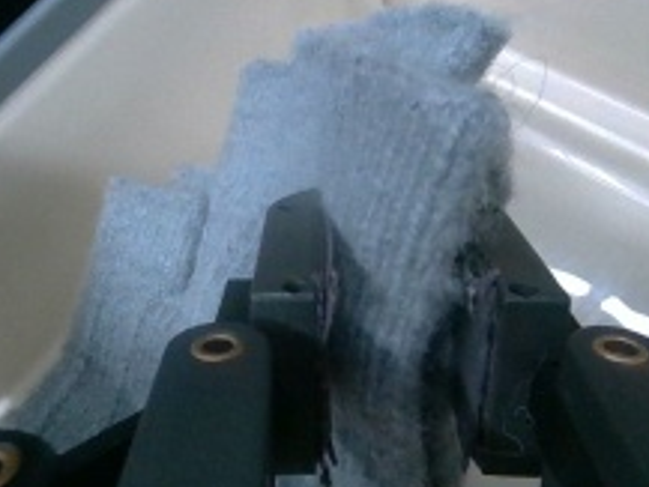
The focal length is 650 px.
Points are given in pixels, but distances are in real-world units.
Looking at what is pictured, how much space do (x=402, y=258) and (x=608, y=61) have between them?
129mm

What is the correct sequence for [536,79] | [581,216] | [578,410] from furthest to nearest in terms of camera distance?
1. [536,79]
2. [581,216]
3. [578,410]

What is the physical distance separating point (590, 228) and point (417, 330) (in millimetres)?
111

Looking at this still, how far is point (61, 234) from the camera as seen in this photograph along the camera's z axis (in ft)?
0.667

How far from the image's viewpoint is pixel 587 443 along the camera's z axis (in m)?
0.064

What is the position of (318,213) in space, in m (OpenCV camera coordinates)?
(-0.001, -0.005, 0.102)

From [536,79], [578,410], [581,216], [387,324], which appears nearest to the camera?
[578,410]

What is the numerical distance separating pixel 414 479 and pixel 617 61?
14.5 centimetres

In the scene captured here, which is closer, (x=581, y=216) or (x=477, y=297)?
(x=477, y=297)

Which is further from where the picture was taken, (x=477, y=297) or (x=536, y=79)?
(x=536, y=79)

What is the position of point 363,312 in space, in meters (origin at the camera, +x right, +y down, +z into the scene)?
(0.006, 0.010, 0.096)

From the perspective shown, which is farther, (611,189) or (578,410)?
(611,189)

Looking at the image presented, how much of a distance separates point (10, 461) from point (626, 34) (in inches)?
6.98

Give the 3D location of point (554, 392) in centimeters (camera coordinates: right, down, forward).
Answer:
(2.5, 1.7, 7.3)

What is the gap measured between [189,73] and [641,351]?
0.167 m

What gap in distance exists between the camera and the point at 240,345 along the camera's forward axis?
0.235 ft

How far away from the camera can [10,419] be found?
0.215 m

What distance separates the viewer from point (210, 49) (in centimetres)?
20.5

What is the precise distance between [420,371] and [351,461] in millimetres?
17

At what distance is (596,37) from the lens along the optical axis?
183 millimetres

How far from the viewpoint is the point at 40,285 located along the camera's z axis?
8.18 inches

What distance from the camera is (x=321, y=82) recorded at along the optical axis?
0.135 m

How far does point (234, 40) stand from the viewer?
0.688 ft
